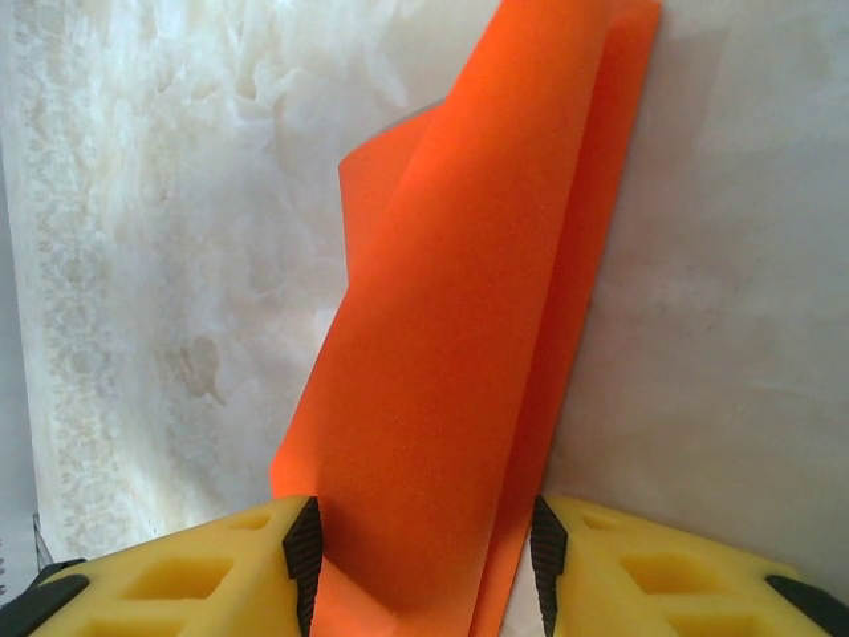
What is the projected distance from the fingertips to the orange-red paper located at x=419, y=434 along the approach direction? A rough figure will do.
1 cm.

